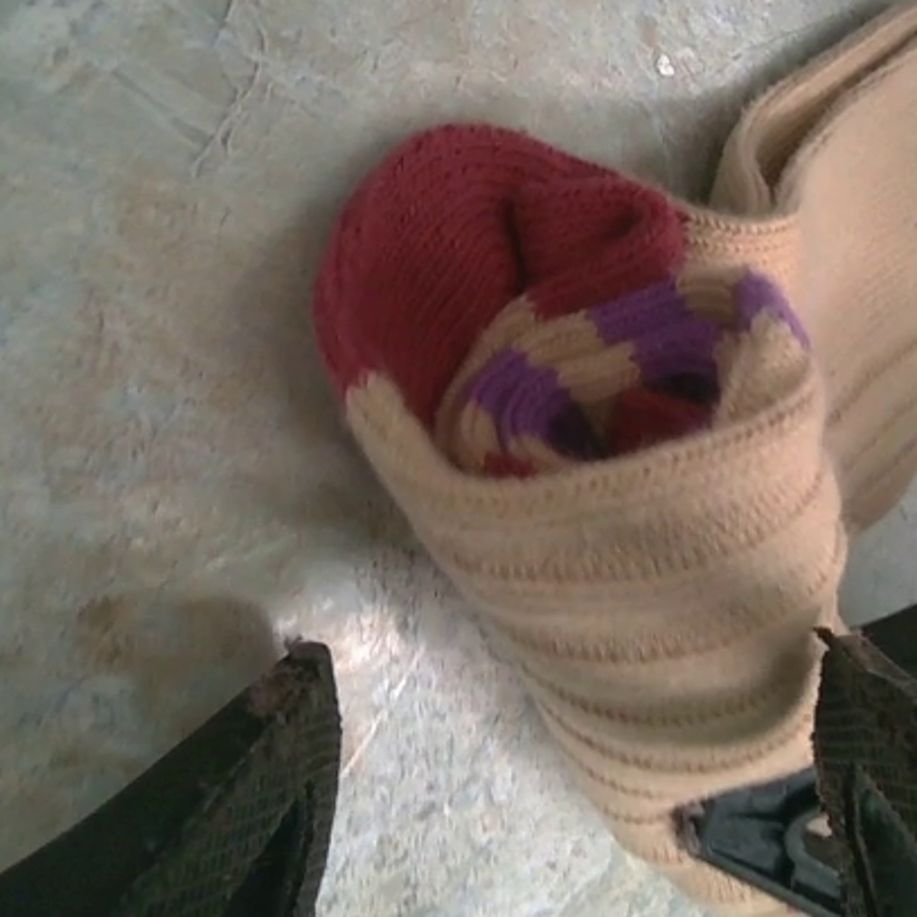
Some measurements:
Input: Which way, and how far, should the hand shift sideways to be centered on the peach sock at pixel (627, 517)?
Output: right 0.5 cm
